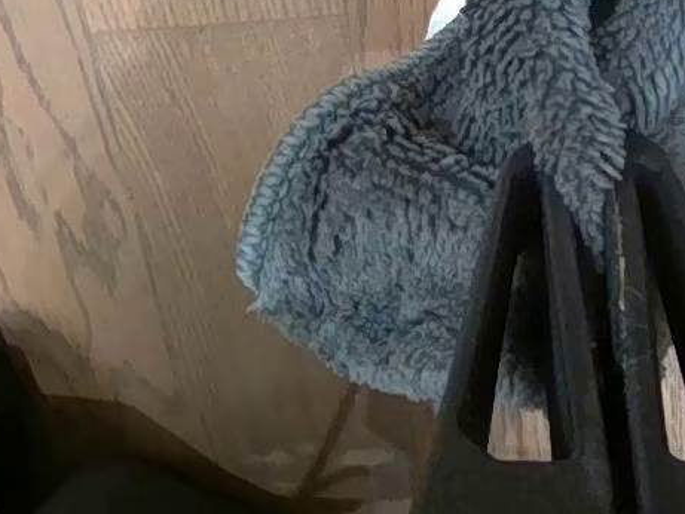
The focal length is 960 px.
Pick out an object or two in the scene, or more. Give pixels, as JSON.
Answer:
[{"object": "fluffy grey-teal cloth", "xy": [595, 2]}]

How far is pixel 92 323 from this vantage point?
56.9 cm

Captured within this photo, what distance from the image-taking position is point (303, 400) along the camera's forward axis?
0.568 m

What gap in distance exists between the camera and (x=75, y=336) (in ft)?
1.887

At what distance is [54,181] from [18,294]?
0.076 meters

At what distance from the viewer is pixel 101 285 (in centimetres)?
55.6

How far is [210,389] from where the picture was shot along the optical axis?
1.891 feet

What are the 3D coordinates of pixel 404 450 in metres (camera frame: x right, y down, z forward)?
(0.037, 0.111, 0.569)

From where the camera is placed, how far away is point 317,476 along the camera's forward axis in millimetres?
587

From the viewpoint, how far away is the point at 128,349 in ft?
1.880

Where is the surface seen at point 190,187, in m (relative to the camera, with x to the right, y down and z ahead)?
(-0.077, -0.037, 0.517)

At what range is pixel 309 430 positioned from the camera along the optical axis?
0.576m
